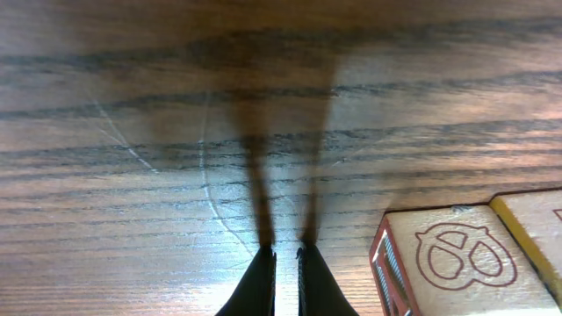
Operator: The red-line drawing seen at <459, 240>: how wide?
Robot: 0.9 inches wide.
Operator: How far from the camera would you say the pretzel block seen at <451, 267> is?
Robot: Close to 2.7 inches.
